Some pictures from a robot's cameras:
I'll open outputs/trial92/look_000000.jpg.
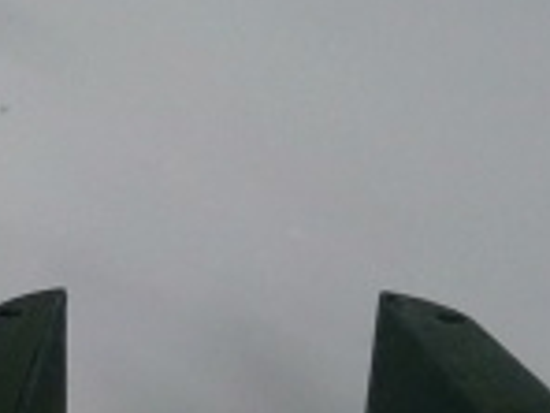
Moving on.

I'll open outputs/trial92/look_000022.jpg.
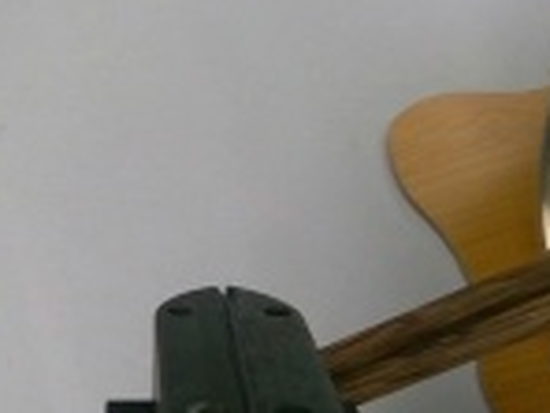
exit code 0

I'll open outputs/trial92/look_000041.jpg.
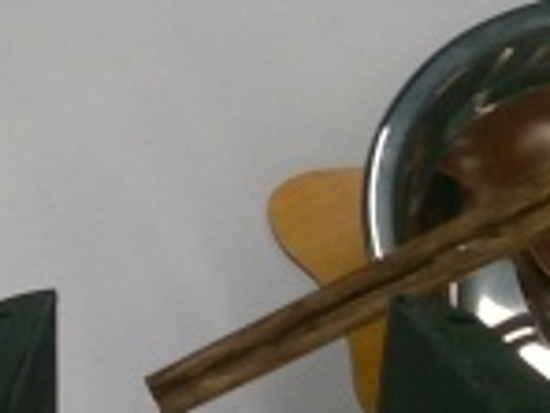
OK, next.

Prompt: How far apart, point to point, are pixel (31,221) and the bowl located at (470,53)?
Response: The 3D distance between pixel (31,221) and the bowl located at (470,53) comes to 13cm.

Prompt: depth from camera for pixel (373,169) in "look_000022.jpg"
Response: The range from the camera to pixel (373,169) in "look_000022.jpg" is 20cm.

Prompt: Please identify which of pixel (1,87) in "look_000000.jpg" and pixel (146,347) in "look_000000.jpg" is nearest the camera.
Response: Pixel (1,87) in "look_000000.jpg" and pixel (146,347) in "look_000000.jpg" differ in depth, and the closer of them is pixel (146,347) in "look_000000.jpg".

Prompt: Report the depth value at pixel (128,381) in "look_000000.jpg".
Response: The distance from the camera to pixel (128,381) in "look_000000.jpg" is 16cm.

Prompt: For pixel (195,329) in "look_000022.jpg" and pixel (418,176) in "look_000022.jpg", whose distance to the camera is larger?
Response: As for pixel (195,329) in "look_000022.jpg" and pixel (418,176) in "look_000022.jpg", the farther away is pixel (418,176) in "look_000022.jpg".

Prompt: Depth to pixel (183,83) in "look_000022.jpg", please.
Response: The range from the camera to pixel (183,83) in "look_000022.jpg" is 21cm.

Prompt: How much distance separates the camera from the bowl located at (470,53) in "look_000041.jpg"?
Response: From where the picture was taken, the bowl located at (470,53) in "look_000041.jpg" is about 21cm away.

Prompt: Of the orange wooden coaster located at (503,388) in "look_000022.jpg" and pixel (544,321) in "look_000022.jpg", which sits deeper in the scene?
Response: Depth comparison of the orange wooden coaster located at (503,388) in "look_000022.jpg" and pixel (544,321) in "look_000022.jpg": the farther is the orange wooden coaster located at (503,388) in "look_000022.jpg".

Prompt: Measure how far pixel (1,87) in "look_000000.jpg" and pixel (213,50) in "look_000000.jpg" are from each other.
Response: Straight-line distance, pixel (1,87) in "look_000000.jpg" to pixel (213,50) in "look_000000.jpg": 6cm.

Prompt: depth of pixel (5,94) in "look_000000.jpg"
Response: Measured from the camera, pixel (5,94) in "look_000000.jpg" is 21cm away.

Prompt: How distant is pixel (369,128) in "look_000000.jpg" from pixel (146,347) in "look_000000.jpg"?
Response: A straight line from pixel (146,347) in "look_000000.jpg" to pixel (369,128) in "look_000000.jpg" would be 8cm long.

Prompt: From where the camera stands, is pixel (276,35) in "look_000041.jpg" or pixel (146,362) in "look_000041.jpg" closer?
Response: Weighing pixel (276,35) in "look_000041.jpg" against pixel (146,362) in "look_000041.jpg" for camera distance, the nearer is pixel (146,362) in "look_000041.jpg".

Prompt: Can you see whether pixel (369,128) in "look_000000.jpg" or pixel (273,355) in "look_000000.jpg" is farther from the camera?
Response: Between pixel (369,128) in "look_000000.jpg" and pixel (273,355) in "look_000000.jpg", the greater distance from the camera belongs to pixel (369,128) in "look_000000.jpg".

